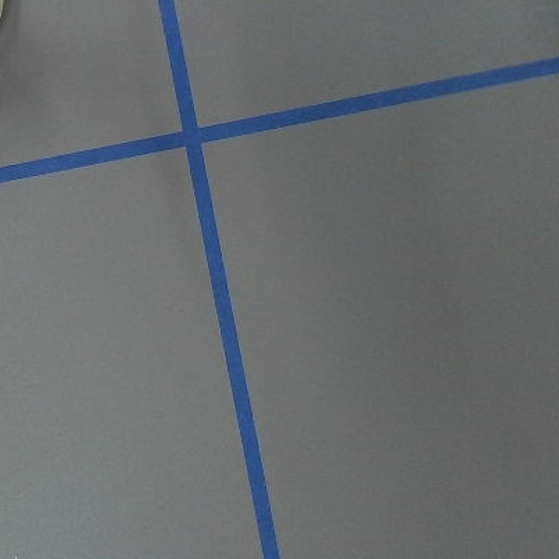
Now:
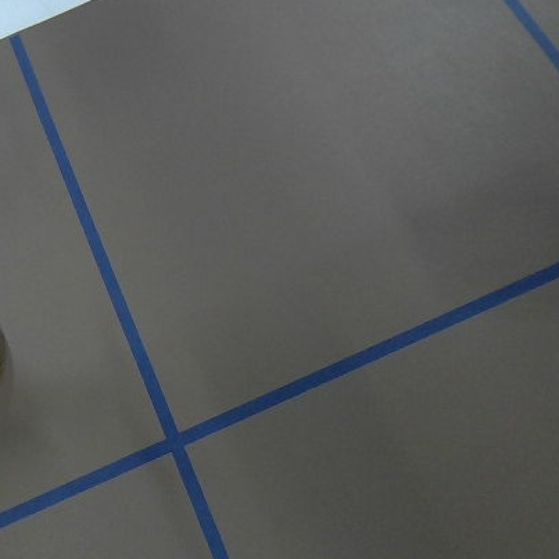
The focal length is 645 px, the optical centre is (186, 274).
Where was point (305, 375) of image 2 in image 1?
[354, 96]
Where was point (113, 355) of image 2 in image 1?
[140, 24]
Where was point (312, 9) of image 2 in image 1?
out of view
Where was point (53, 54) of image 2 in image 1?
out of view
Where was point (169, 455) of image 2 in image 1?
[183, 150]
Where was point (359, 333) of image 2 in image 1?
[428, 63]
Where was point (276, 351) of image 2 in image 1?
[329, 62]
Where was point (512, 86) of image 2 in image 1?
out of view
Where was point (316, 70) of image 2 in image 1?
out of view
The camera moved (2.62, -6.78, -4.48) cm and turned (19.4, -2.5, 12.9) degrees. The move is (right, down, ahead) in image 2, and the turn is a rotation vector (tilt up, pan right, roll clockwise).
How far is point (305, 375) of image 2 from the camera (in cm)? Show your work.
Match in image 1: (354, 96)
Lens distortion: small
Without the rotation = (354, 96) rotated by (-19.4, 2.5, -12.9) degrees = (358, 281)
Parallax in y = 281 - 375 = -94 px
Pixels from centre = 281 - 274 = 7 px
Depth = (focal length · move down - pixels from centre · move ahead) / parallax = (645 · (-6.78) - 7 · (-4.48)) / (-94) = (-4373.1 - (-31.36)) / (-94) = -4341.74 / (-94) = 46.2 cm
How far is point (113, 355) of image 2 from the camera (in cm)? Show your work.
Match in image 1: (140, 24)
Lens distortion: small
Without the rotation = (140, 24) rotated by (-19.4, 2.5, -12.9) degrees = (143, 265)
Parallax in y = 265 - 355 = -90 px
Pixels from centre = 265 - 274 = -9 px
Depth = (focal length · move down - pixels from centre · move ahead) / parallax = (645 · (-6.78) - (-9) · (-4.48)) / (-90) = (-4373.1 - 40.32) / (-90) = -4413.42 / (-90) = 49.0 cm
